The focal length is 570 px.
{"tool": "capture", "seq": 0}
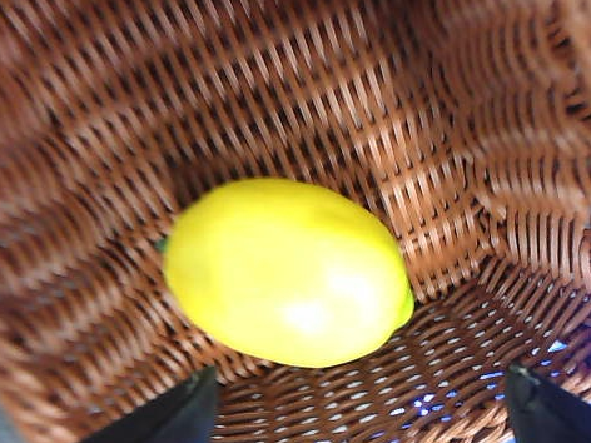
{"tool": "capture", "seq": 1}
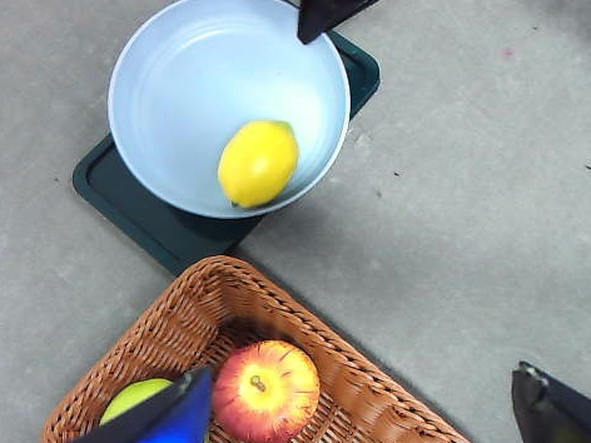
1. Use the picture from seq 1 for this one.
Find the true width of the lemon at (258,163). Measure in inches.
2.5 in.
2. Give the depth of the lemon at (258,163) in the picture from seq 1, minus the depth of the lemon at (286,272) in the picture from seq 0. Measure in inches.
11.4 in.
